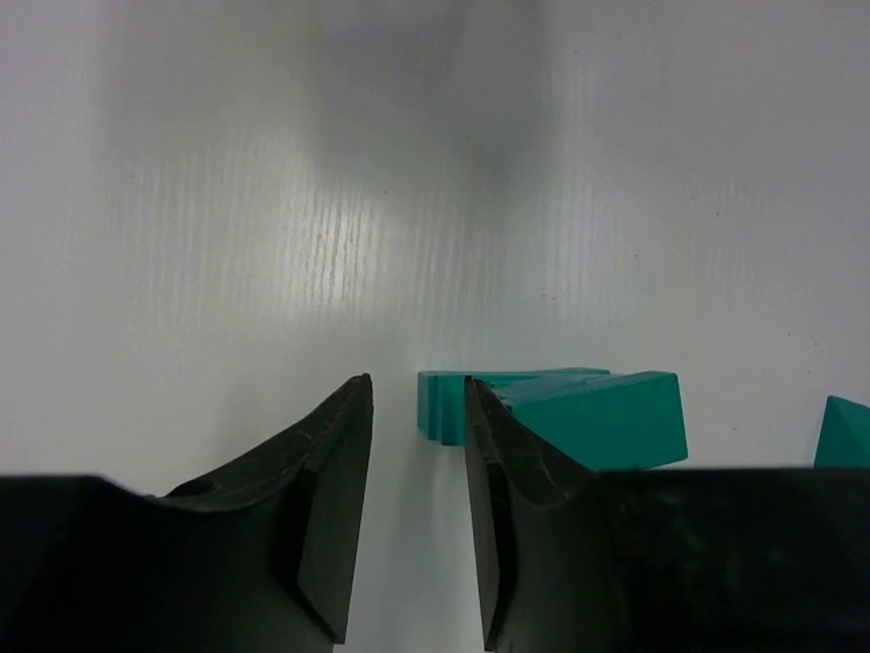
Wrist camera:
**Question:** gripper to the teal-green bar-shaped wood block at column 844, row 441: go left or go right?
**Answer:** Right

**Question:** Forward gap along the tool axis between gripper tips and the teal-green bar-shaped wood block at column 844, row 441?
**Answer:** 4 cm

